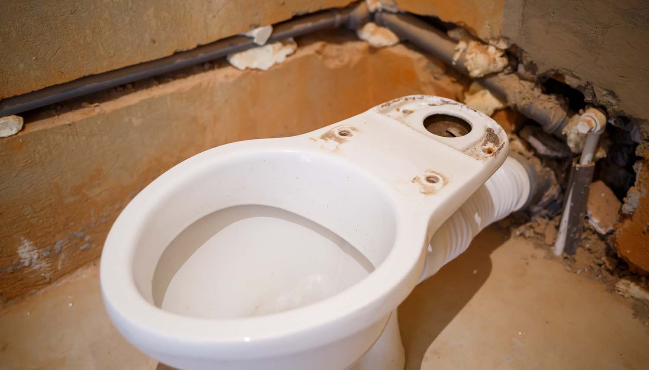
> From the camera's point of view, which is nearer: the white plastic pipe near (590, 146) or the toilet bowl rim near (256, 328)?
The nearer one is the toilet bowl rim.
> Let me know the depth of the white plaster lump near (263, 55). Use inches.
Roughly 44.8 in from the viewpoint.
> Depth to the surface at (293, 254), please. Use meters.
About 0.899 m.
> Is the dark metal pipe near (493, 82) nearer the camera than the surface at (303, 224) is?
No
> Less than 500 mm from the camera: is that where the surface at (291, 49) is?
No
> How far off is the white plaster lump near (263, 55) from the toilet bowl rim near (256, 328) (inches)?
I get 23.7 in.
